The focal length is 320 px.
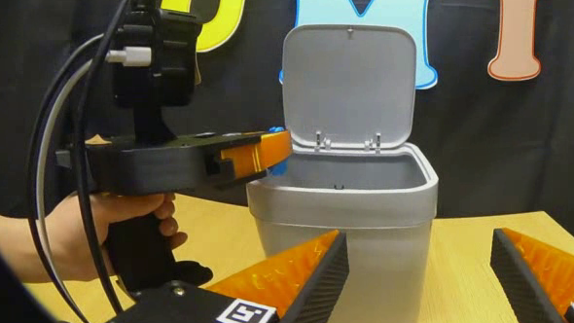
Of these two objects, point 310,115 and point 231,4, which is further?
point 231,4

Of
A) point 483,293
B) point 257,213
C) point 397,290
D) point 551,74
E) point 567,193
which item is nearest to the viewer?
point 257,213

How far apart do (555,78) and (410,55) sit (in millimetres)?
462

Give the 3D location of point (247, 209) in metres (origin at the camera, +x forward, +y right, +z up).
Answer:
(0.849, -0.115, -0.149)

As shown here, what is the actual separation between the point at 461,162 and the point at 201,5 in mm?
763

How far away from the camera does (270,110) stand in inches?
27.65

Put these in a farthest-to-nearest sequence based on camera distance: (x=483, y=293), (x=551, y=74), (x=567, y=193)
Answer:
(x=567, y=193)
(x=551, y=74)
(x=483, y=293)

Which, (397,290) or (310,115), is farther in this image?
(310,115)

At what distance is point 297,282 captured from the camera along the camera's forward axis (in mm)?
117

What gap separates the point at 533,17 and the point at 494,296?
675mm

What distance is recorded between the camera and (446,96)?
22.80 inches

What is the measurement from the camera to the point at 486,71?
53.6 cm

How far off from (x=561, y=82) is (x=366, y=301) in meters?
0.687

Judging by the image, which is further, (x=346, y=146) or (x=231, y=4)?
(x=231, y=4)

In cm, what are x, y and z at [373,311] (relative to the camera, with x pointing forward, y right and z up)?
(35.7, 8.6, -22.7)

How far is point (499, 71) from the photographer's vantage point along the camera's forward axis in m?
0.527

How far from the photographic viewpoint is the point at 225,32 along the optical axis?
663mm

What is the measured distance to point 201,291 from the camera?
0.326ft

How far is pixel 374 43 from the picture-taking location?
1.225ft

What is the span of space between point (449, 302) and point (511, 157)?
437 mm

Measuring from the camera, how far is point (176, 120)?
0.796 meters

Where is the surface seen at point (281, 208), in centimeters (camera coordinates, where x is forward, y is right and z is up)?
(28.1, -0.7, -4.8)

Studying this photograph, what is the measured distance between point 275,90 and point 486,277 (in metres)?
0.611
